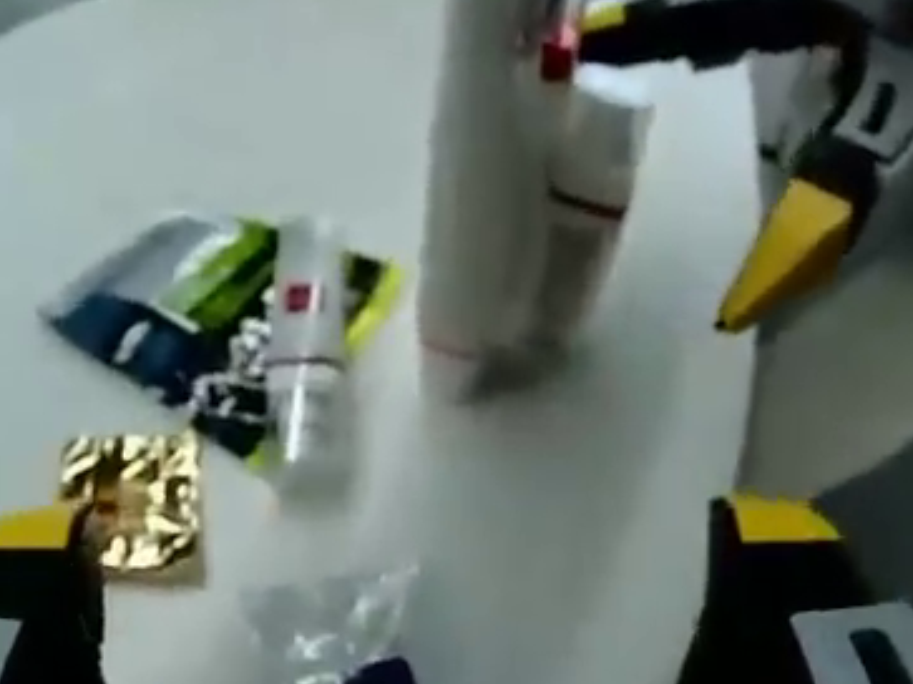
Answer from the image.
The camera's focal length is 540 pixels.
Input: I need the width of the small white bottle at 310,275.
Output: 0.028 m
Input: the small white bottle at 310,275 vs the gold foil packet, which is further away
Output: The small white bottle
